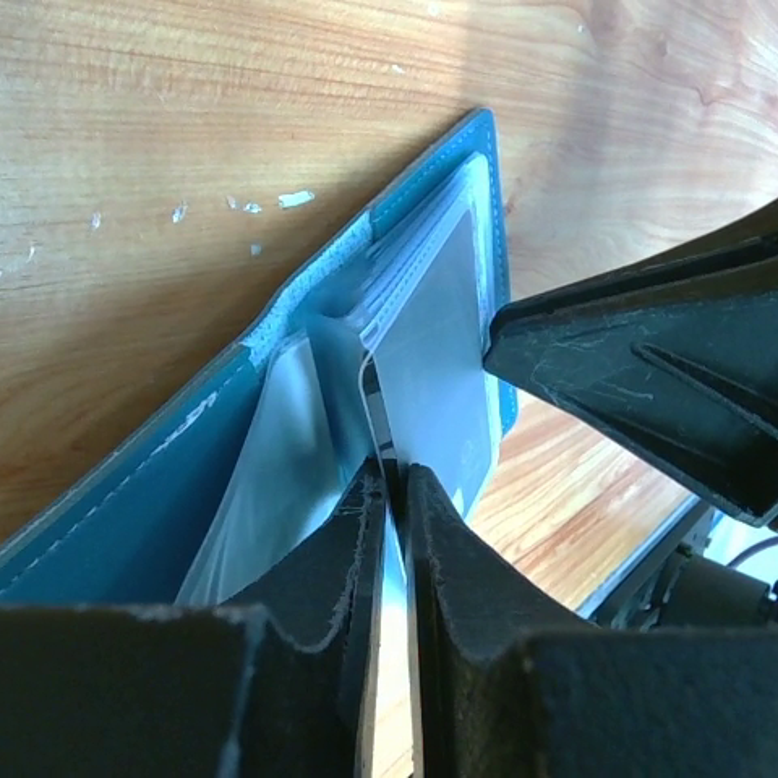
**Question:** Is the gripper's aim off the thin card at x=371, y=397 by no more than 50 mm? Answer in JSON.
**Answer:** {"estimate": true}

